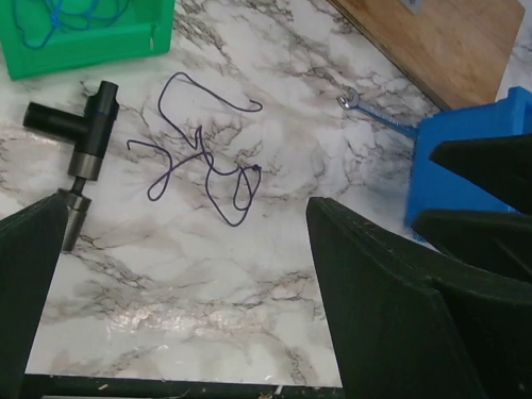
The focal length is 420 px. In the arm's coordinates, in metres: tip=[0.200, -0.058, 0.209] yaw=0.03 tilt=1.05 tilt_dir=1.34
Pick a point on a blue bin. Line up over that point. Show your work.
Blue bin: at (436, 187)
Spot straight below the gripper: (97, 206)
Gap right in the picture ≈ 0.344 m
Gap up in the picture ≈ 0.020 m
Picture right, in the arm's axes = (cos(yaw), sin(yaw)) = (cos(0.03), sin(0.03)) = (1.000, 0.030)
Picture up, in the arm's axes = (-sin(yaw), cos(yaw)) = (-0.030, 1.000)
Move = gap right * picture right + gap up * picture up = 0.344 * (1.000, 0.030) + 0.020 * (-0.030, 1.000) = (0.343, 0.030) m
Goal = tip + move = (0.200, -0.058) + (0.343, 0.030) = (0.543, -0.028) m
Length of the move = sqrt(0.343^2 + 0.030^2) = 0.344 m
Lined up before the move (within 0.02 m)? 0.344 >= 0.02, so no
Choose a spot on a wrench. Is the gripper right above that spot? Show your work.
Wrench: at (349, 101)
Spot straight below the gripper: (97, 206)
Gap right in the picture ≈ 0.260 m
Gap up in the picture ≈ 0.112 m
Picture right, in the arm's axes = (cos(yaw), sin(yaw)) = (cos(0.03), sin(0.03)) = (1.000, 0.030)
Picture up, in the arm's axes = (-sin(yaw), cos(yaw)) = (-0.030, 1.000)
Move = gap right * picture right + gap up * picture up = 0.260 * (1.000, 0.030) + 0.112 * (-0.030, 1.000) = (0.257, 0.120) m
Goal = tip + move = (0.200, -0.058) + (0.257, 0.120) = (0.457, 0.062) m
Length of the move = sqrt(0.257^2 + 0.120^2) = 0.284 m
Lined up (within 0.02 m)? 0.284 >= 0.02, so no
